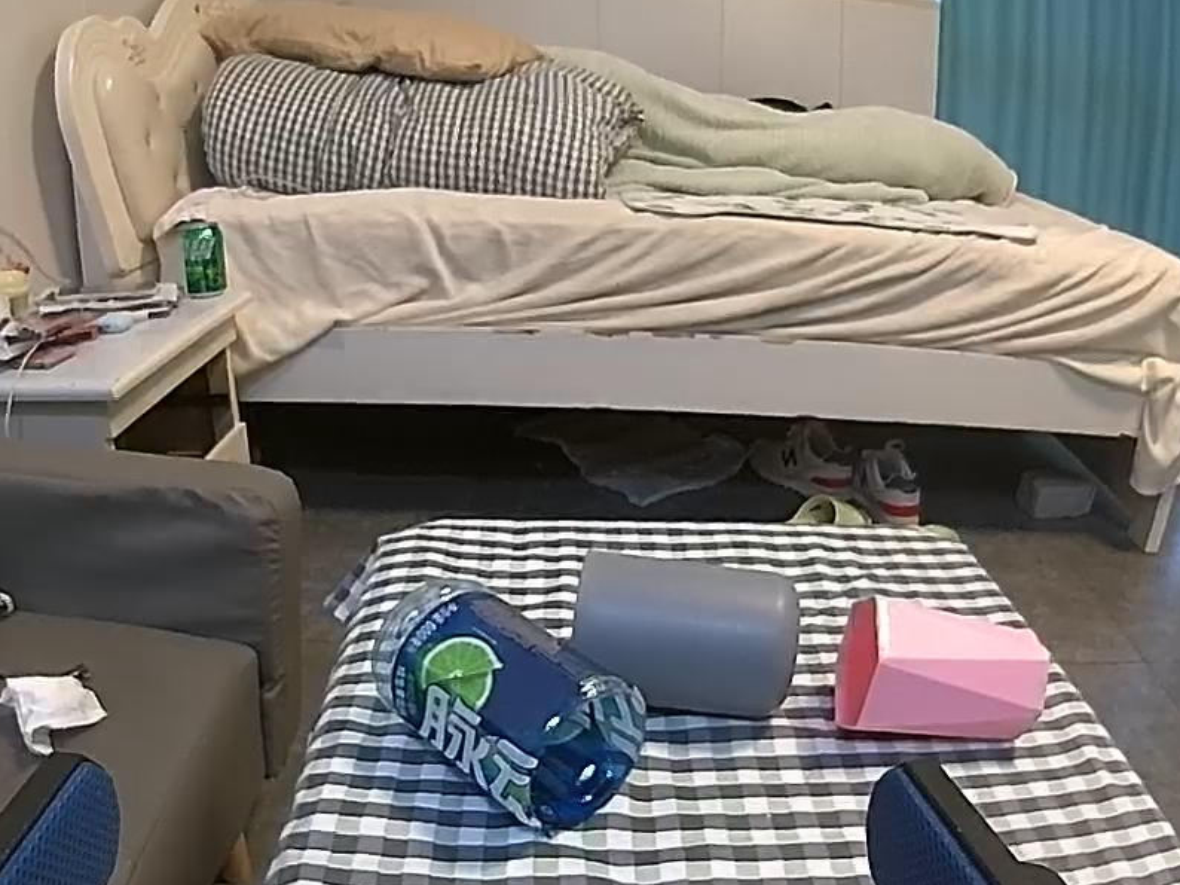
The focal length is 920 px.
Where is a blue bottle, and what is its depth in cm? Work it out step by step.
Position in the image: (486, 683)
Edges: (385, 628), (621, 783)
Span in pixels = √((621 - 385)² + (783 - 628)²) = 282 px
Real span ≈ 12.0 cm
Distance = focal length · real span / span in pixels = 920 · 12.0 / 282 = 39.1 cm
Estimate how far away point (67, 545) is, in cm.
84.5
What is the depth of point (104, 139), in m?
1.402
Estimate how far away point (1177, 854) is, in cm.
30.3
